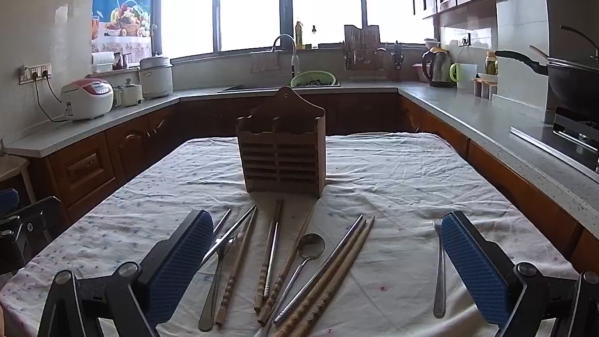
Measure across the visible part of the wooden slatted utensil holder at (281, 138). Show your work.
Physical span ≈ 19.0 cm
Edges: (281, 88), (281, 192)
Span in the image = 192 - 88 = 104 px
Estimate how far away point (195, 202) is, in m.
0.44
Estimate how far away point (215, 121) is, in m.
1.66
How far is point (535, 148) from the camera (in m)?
0.47
